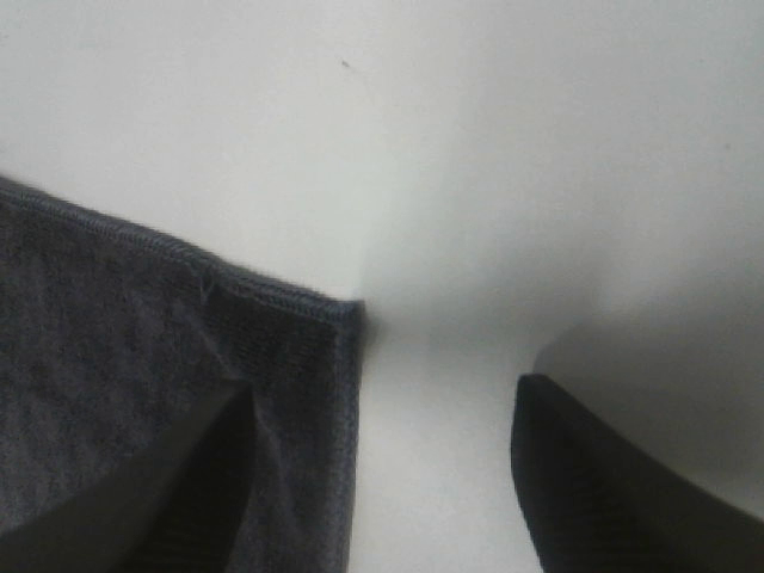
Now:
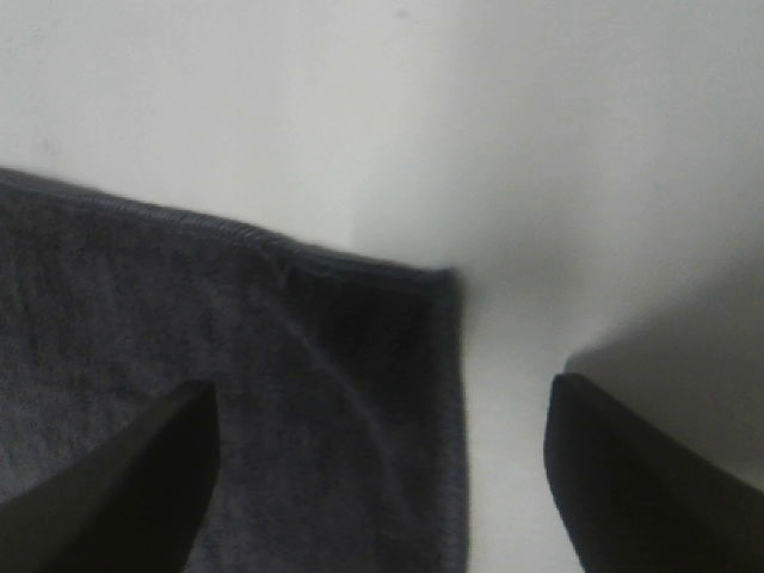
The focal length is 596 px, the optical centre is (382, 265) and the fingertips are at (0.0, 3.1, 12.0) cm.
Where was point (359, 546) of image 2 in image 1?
[249, 556]
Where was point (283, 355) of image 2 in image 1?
[198, 369]
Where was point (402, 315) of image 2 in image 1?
[312, 339]
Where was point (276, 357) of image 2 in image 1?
[191, 370]
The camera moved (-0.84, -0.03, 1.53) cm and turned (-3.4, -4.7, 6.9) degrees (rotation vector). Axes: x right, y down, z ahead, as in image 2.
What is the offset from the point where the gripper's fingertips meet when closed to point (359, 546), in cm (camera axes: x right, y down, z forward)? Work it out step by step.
In image 1: (249, 556)
Lens distortion: small
Without the rotation = (249, 556) rotated by (3.4, 4.7, -6.9) degrees = (334, 521)
Disparity in x = 334 - 359 = -25 px
Pixels from centre = 334 - 382 = -48 px
Depth = (focal length * move right - pixels from centre * move ahead) / disparity = (596 * (-0.84) - (-48) * 1.53) / (-25) = (-500.64 - (-73.44)) / (-25) = -427.2 / (-25) = 17.1 cm
Right of the camera = (x - centre x) * depth / focal length = (359 - 382) * 17.1 / 596 = -0.7 cm
Down from the camera = (y - centre y) * depth / focal length = (546 - 265) * 17.1 / 596 = 8.1 cm
From the fingertips = (right, down, depth) - fingertips = (-0.7, 8.1, 17.1) - (0.0, 3.1, 12.0) = (-0.7, 5.0, 5.1) cm
Would the fingertips close on that exact spot? no
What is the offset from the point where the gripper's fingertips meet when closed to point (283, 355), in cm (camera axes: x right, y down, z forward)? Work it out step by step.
In image 1: (198, 369)
Lens distortion: small
Without the rotation = (198, 369) rotated by (3.4, 4.7, -6.9) degrees = (263, 349)
Disparity in x = 263 - 283 = -20 px
Pixels from centre = 263 - 382 = -119 px
Depth = (focal length * move right - pixels from centre * move ahead) / disparity = (596 * (-0.84) - (-119) * 1.53) / (-20) = (-500.64 - (-182.07)) / (-20) = -318.57 / (-20) = 15.9 cm
Right of the camera = (x - centre x) * depth / focal length = (283 - 382) * 15.9 / 596 = -2.6 cm
Down from the camera = (y - centre y) * depth / focal length = (355 - 265) * 15.9 / 596 = 2.4 cm
From the fingertips = (right, down, depth) - fingertips = (-2.6, 2.4, 15.9) - (0.0, 3.1, 12.0) = (-2.6, -0.7, 3.9) cm
Would the fingertips close on that exact spot? no
